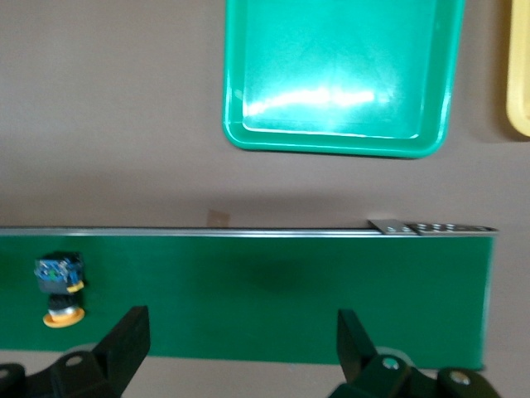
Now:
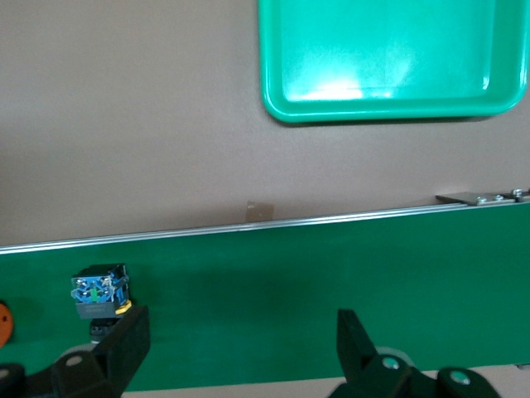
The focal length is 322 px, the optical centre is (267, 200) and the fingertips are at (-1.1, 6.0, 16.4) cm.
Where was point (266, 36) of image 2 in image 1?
[228, 76]
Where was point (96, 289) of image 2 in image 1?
[54, 271]
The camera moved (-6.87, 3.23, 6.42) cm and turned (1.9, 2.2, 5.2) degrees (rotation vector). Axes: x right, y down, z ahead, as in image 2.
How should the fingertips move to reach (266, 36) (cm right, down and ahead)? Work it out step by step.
Same point in image 1: (228, 76)
Lens distortion: small
With the camera's turn undone = (228, 76) rotated by (-1.9, -2.2, -5.2) degrees = (205, 92)
Parallax in x = 205 - 266 = -61 px
Pixels from centre = 205 - 267 = -62 px
Depth = (focal length × move right - pixels from centre × move ahead) / parallax = (322 × (-6.87) - (-62) × 6.42) / (-61) = (-2212.14 - (-398.04)) / (-61) = -1814.1 / (-61) = 29.7 cm
Right of the camera = (x - centre x) × depth / focal length = (266 - 267) × 29.7 / 322 = -0.1 cm
Down from the camera = (y - centre y) × depth / focal length = (36 - 200) × 29.7 / 322 = -15.1 cm
Offset = (right, down, depth) - fingertips = (-0.1, -15.1, 29.7) - (-1.1, 6.0, 16.4) = (1.0, -21.1, 13.3) cm
Between the fingers? no
